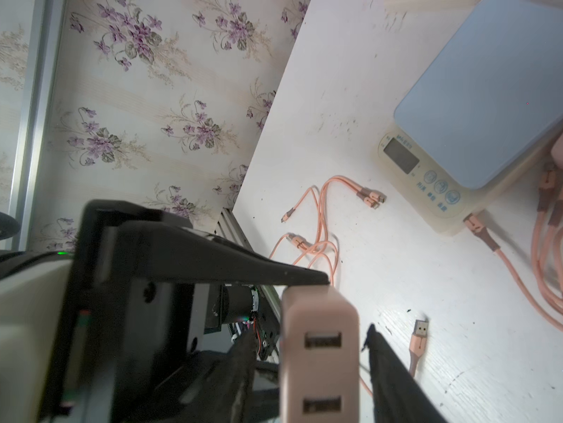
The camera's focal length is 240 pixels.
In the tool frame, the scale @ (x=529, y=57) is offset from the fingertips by 17.1 centimetres to the right, 10.4 centimetres up and 15.3 centimetres forward.
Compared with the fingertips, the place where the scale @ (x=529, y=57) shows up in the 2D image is higher.
